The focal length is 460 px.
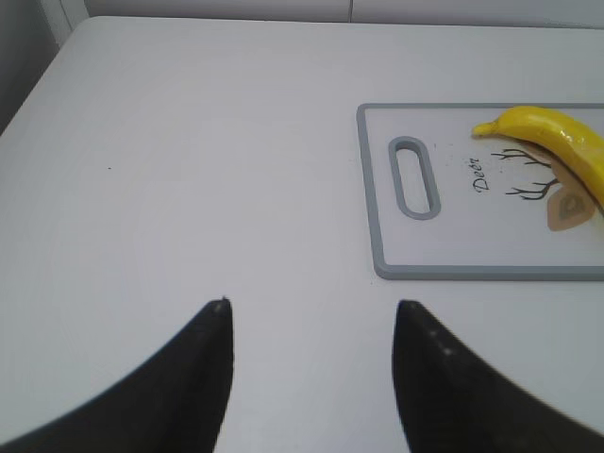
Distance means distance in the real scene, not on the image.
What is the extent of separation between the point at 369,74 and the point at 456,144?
157 mm

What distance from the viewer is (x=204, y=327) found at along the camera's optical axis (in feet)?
0.33

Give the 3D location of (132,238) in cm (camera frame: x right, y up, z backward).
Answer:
(-15.5, -2.3, -41.9)

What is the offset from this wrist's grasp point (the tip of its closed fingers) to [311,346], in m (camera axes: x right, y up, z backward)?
(0.003, -0.070, -0.234)

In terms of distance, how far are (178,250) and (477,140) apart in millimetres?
326

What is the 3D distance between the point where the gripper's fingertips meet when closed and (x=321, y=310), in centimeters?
25.8

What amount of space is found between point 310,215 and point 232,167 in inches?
4.01

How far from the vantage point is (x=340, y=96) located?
1.808 feet

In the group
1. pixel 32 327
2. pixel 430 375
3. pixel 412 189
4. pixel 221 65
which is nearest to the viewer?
pixel 430 375

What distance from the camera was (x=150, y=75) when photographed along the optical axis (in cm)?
58.0

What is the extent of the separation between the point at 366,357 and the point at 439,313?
0.07m

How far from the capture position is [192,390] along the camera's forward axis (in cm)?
8.6

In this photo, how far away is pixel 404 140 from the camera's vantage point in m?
0.49

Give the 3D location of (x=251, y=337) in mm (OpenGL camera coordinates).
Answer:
(-41, -96, -359)

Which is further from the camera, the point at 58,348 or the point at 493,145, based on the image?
the point at 493,145

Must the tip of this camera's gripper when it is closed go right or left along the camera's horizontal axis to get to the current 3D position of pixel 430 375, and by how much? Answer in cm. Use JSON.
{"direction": "right", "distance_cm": 2.2}

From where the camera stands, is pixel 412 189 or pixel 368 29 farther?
pixel 368 29

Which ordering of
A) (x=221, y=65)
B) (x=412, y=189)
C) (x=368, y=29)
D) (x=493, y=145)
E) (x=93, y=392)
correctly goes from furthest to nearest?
(x=368, y=29) → (x=221, y=65) → (x=493, y=145) → (x=412, y=189) → (x=93, y=392)

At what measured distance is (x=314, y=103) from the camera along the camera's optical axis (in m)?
0.54

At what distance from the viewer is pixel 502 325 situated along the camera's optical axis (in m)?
0.37

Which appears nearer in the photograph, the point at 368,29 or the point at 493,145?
the point at 493,145

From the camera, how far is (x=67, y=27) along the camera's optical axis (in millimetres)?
677

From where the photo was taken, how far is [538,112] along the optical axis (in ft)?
1.56

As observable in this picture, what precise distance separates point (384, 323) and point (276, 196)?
0.528ft

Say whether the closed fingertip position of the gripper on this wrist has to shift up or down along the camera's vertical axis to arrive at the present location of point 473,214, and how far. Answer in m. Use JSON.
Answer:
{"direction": "up", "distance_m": 0.031}

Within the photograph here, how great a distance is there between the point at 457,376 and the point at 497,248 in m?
0.35

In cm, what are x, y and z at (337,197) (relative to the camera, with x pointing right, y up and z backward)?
(3.2, 1.5, -45.1)
